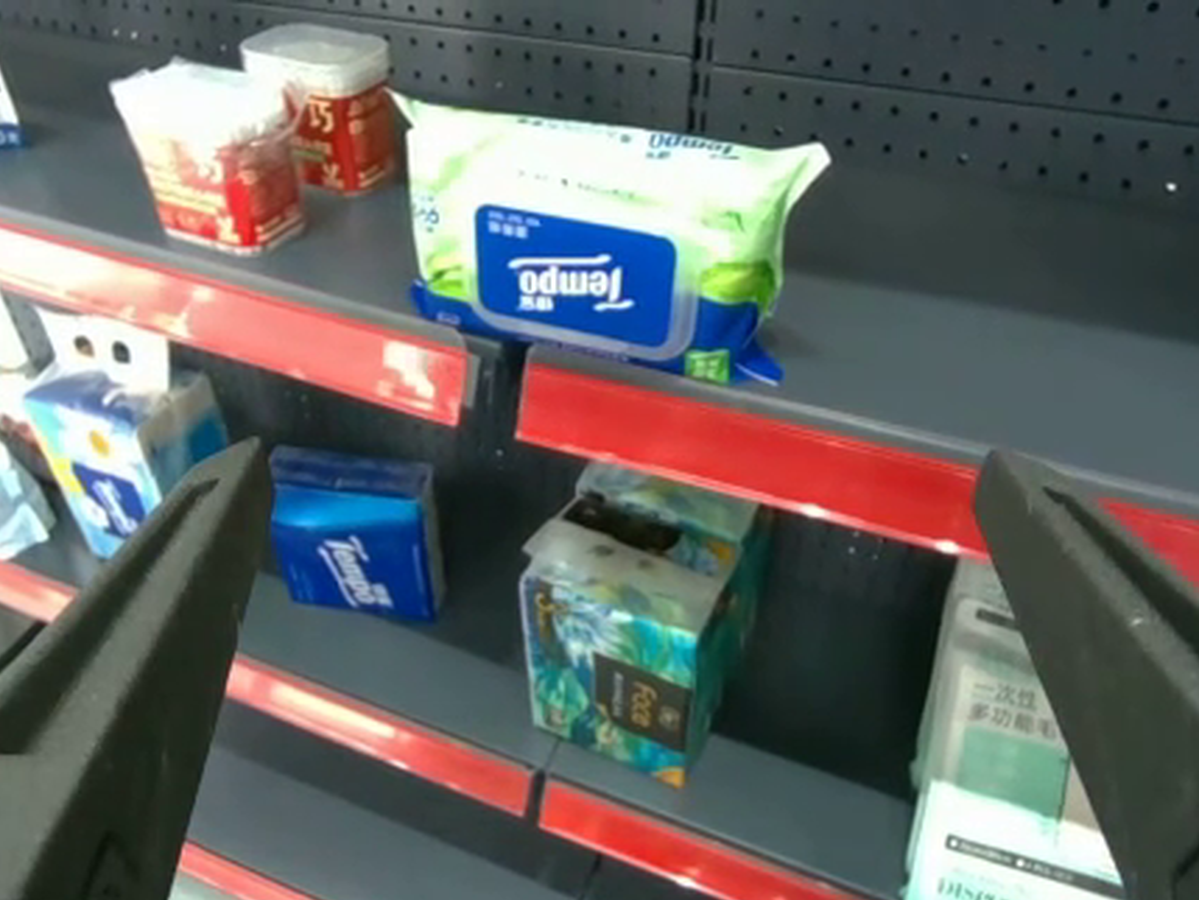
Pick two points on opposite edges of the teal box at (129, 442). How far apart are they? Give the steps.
Actual span: about 14.2 cm
Opposite edges: (57, 477), (214, 403)
Span in the image = sqrt((214 - 57)^2 + (477 - 403)^2) = 174 px
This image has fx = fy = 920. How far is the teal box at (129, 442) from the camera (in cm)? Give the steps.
Distance from the camera = focal length * actual span / span in the image = 920 * 14.2 / 174 = 75.1 cm
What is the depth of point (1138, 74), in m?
0.52
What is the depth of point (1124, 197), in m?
0.56
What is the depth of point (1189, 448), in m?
0.40
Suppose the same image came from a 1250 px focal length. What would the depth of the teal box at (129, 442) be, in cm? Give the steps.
Distance from the camera = focal length * actual span / span in the image = 1250 * 14.2 / 174 = 102.0 cm
